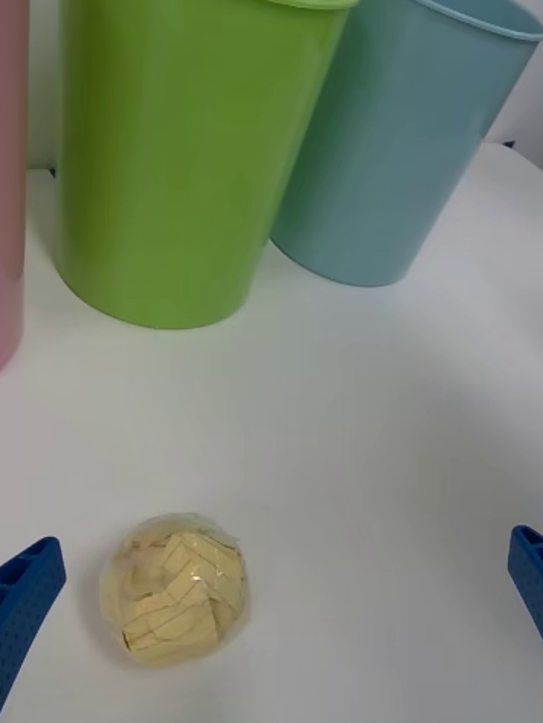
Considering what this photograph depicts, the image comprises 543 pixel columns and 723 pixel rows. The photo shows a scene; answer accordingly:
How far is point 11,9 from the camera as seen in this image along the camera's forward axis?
236 millimetres

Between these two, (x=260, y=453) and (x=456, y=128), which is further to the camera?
(x=456, y=128)

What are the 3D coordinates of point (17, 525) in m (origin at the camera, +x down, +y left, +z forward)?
(0.082, 0.127, 0.300)

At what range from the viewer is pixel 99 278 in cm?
41.1

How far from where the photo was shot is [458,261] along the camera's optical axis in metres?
0.62

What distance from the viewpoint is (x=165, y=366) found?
1.337 ft

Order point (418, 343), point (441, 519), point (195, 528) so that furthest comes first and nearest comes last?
point (418, 343), point (441, 519), point (195, 528)

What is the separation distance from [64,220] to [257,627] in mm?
289

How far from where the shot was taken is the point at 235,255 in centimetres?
41.0

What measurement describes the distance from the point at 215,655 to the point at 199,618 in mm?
51

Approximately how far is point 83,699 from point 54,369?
19.8cm

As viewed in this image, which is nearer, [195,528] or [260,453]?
[195,528]

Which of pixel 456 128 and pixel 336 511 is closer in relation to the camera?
pixel 336 511

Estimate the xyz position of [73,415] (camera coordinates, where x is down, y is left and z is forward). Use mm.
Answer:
(32, 117, 359)

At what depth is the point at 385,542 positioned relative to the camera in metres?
0.35

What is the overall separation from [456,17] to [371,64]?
6.2 centimetres

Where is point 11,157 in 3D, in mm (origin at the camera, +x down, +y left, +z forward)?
(-94, 120, 283)

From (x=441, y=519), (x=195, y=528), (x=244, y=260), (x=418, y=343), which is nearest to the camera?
(x=195, y=528)

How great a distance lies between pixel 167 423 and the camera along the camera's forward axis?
37.2 centimetres

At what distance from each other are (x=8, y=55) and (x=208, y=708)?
11.33 inches

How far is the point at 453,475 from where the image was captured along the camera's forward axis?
0.40m

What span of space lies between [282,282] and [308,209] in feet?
0.21

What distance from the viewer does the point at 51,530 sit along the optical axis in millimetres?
302
